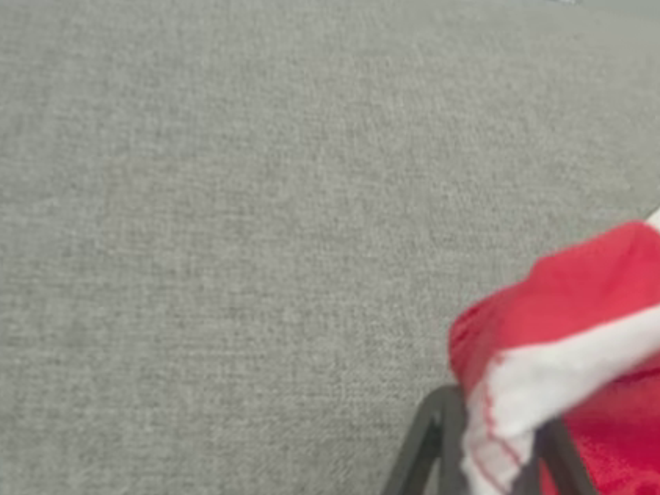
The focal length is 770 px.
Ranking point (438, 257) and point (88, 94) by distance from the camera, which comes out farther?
point (88, 94)
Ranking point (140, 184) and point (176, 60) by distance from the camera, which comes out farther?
point (176, 60)
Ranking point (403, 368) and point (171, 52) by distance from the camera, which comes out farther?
point (171, 52)
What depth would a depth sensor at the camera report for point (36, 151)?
19.1 centimetres
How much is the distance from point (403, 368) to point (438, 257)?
3.6 centimetres
